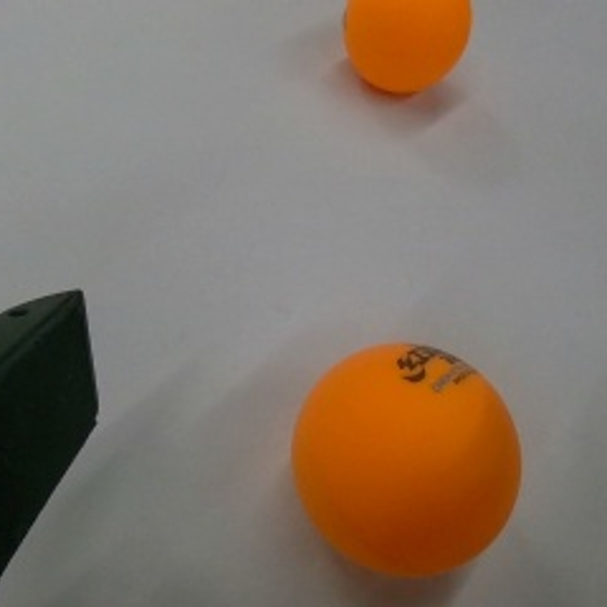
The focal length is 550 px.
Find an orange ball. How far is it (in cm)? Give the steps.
Position in the image: (405, 448)
Opposite edges: (407, 345), (407, 575)
Apparent size = 575 - 345 = 230 px
True size: about 3.7 cm
Depth = focal length * true size / apparent size = 550 * 3.7 / 230 = 8.8 cm
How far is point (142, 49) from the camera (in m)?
0.181
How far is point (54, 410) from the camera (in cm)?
7.9
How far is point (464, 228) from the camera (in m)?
0.159
